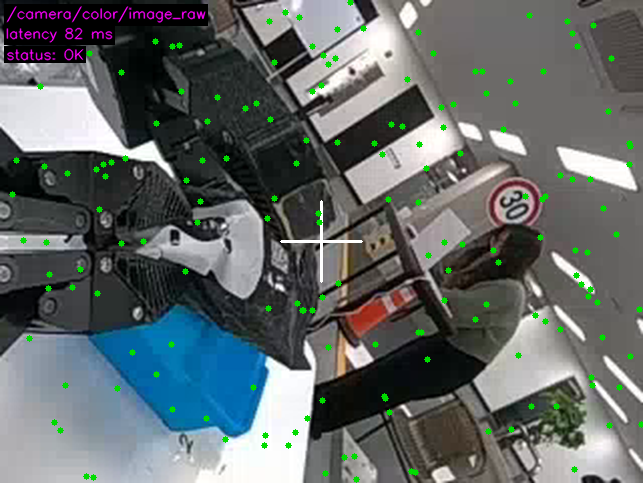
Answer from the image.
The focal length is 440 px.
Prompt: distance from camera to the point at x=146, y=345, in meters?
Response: 0.38

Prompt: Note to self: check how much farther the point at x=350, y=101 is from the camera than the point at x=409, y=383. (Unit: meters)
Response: 4.88

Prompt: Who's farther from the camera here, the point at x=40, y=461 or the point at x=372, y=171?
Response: point at x=372, y=171

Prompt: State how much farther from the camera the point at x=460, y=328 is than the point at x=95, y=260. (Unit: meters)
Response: 1.78

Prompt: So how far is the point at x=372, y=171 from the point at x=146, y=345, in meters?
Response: 6.87

